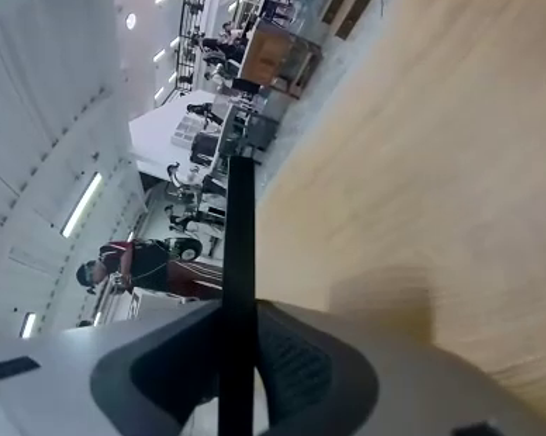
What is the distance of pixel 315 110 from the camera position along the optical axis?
6.474ft

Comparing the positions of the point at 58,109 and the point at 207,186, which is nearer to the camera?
the point at 58,109

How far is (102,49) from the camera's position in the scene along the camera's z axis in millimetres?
1868

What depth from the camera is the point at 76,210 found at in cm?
246.1

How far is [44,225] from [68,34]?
265.3 centimetres

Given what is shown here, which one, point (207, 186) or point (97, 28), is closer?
point (97, 28)

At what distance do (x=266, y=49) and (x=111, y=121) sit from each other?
3.006m

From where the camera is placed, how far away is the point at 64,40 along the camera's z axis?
121.7cm

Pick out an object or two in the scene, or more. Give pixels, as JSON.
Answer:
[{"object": "tabletop", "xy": [489, 120]}]

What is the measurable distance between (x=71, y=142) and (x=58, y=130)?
31.4cm

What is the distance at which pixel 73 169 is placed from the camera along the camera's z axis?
2.403 meters

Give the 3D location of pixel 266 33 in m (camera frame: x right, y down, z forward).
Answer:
(0.003, -1.870, 1.715)

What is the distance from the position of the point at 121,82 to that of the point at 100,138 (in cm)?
105.9

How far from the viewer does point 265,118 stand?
3049 millimetres

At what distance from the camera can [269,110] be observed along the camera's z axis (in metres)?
2.954

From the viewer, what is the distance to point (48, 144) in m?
1.725

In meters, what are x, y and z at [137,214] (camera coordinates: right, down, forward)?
(-3.092, -0.037, 4.251)
